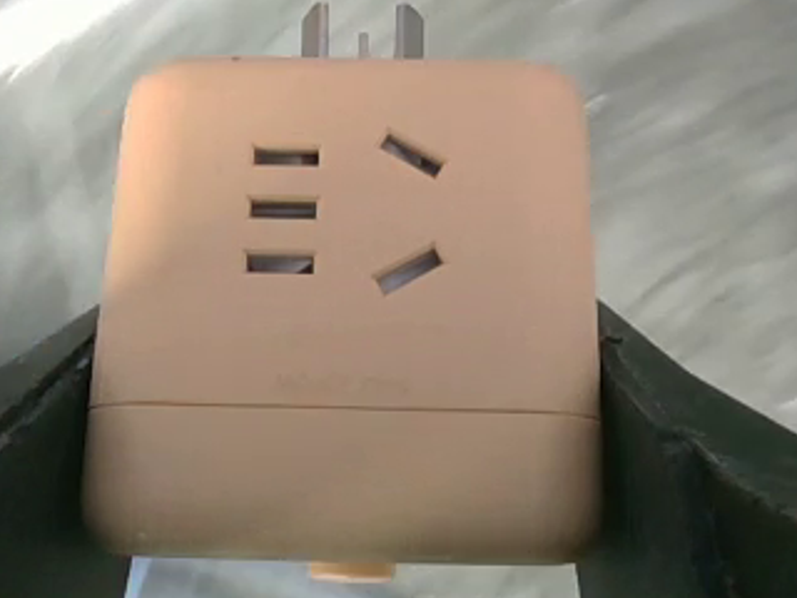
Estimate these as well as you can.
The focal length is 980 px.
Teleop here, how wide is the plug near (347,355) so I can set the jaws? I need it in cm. Around 5.4 cm
